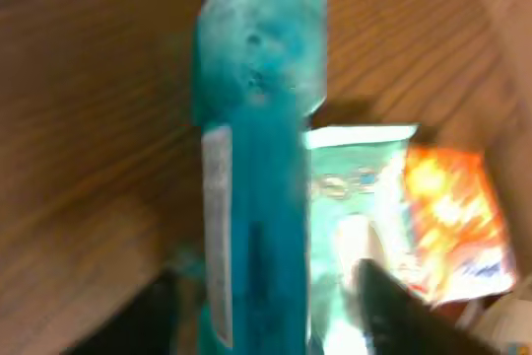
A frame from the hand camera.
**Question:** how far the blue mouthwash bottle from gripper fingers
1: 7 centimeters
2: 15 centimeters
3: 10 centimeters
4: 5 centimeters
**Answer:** 1

